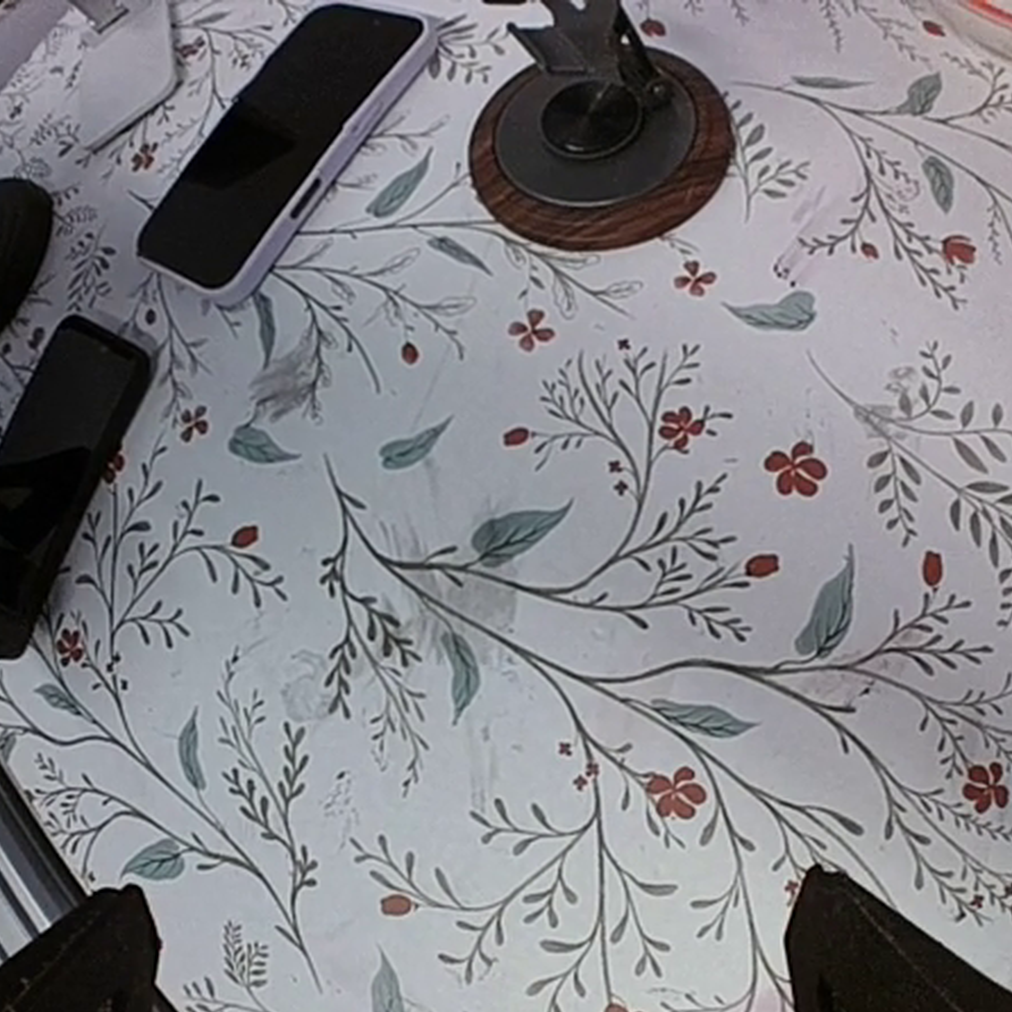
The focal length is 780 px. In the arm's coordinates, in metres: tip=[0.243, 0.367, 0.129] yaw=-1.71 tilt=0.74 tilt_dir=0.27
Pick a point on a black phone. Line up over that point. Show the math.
Black phone: at (76, 409)
Going straight down, the gripper lands at: (616, 818)
Gap right in the picture ≈ -0.211 m
Gap up in the picture ≈ 0.154 m
Picture right, in the arm's axes = (cos(yaw), sin(yaw)) = (cos(-1.71), sin(-1.71)) = (-0.139, -0.990)
Picture up, in the arm's axes = (-sin(yaw), cos(yaw)) = (0.990, -0.139)
Move = gap right × picture right + gap up × picture up = -0.211 × (-0.139, -0.990) + 0.154 × (0.990, -0.139) = (0.182, 0.187) m
Target = tip + move = (0.243, 0.367) + (0.182, 0.187) = (0.425, 0.554) m
Length of the move = √(0.182² + 0.187²) = 0.261 m
Already lined up (within 0.02 m)? 0.261 ≥ 0.02, so no
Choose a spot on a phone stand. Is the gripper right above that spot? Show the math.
Phone stand: at (604, 146)
Going straight down, the gripper lands at: (616, 818)
Gap right in the picture ≈ 0.015 m
Gap up in the picture ≈ 0.208 m
Picture right, in the arm's axes = (cos(yaw), sin(yaw)) = (cos(-1.71), sin(-1.71)) = (-0.139, -0.990)
Picture up, in the arm's axes = (-sin(yaw), cos(yaw)) = (0.990, -0.139)
Move = gap right × picture right + gap up × picture up = 0.015 × (-0.139, -0.990) + 0.208 × (0.990, -0.139) = (0.204, -0.044) m
Target = tip + move = (0.243, 0.367) + (0.204, -0.044) = (0.447, 0.323) m
Length of the move = √(0.204² + (-0.044)²) = 0.209 m
Lined up (within 0.02 m)? 0.209 ≥ 0.02, so no
